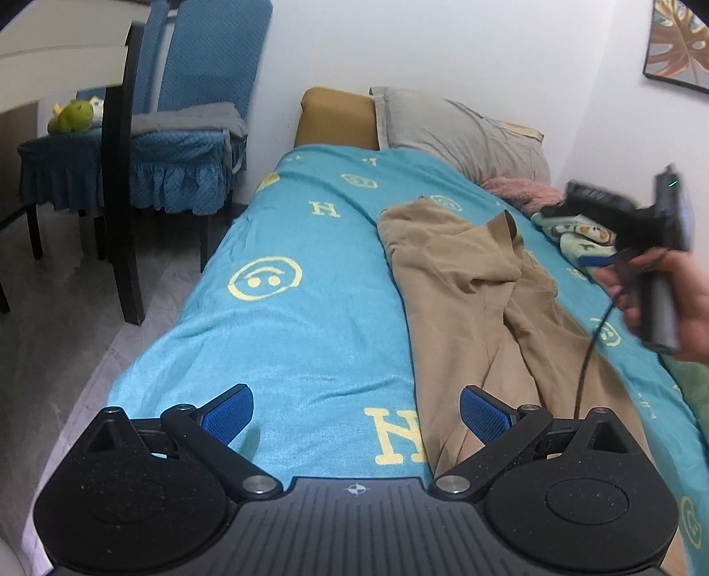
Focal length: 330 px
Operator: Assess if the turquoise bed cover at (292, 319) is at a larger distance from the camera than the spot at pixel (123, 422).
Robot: Yes.
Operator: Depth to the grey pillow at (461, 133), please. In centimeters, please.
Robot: 89 cm.
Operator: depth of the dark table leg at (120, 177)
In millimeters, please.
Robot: 477 mm.
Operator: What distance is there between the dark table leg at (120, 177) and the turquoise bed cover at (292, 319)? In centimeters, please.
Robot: 53 cm.
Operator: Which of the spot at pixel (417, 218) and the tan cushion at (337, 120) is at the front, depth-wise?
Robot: The spot at pixel (417, 218).
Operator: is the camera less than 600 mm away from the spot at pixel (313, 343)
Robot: Yes.
